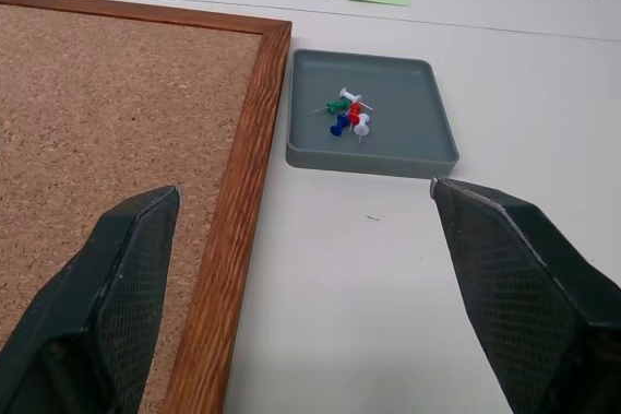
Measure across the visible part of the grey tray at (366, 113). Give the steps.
Real size: about 8.9 cm
Edges: (289, 107), (447, 121)
Size in the image = sqrt((447 - 289)^2 + (121 - 107)^2) = 159 px
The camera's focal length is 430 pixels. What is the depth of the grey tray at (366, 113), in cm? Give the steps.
Distance = focal length * real size / size in the image = 430 * 8.9 / 159 = 24.1 cm
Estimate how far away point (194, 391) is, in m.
0.134
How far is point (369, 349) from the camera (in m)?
0.153
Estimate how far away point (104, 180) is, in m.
0.193
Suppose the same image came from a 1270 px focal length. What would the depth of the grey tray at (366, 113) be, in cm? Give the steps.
Distance = focal length * real size / size in the image = 1270 * 8.9 / 159 = 71.1 cm
